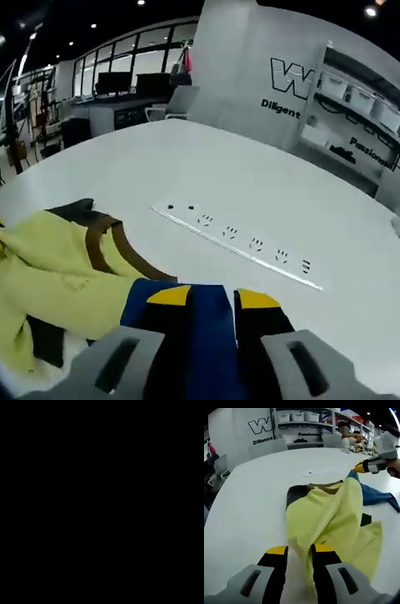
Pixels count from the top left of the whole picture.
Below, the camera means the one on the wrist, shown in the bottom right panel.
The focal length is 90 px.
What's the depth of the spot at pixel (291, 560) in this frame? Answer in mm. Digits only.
130
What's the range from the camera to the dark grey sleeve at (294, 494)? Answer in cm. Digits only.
22.7
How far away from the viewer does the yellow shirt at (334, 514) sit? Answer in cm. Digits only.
13.8
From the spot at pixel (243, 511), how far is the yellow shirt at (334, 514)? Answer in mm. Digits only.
234
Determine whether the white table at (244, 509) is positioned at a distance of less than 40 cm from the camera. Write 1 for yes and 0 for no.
1
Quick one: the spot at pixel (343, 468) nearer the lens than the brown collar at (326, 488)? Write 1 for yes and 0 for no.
0
